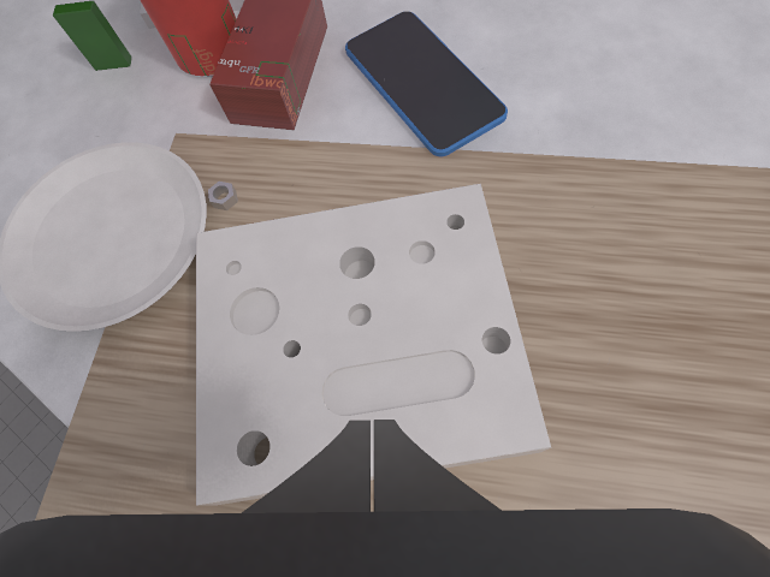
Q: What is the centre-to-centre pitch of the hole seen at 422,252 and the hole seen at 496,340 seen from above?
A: 3 inches.
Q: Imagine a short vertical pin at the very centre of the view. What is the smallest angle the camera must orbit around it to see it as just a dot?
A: 23 degrees.
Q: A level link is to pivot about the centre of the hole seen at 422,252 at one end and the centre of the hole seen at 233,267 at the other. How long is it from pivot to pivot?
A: 5 inches.
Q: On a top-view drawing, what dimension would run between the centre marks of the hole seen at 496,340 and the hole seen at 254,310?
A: 6 inches.
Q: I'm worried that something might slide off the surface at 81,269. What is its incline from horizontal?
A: 0 degrees.
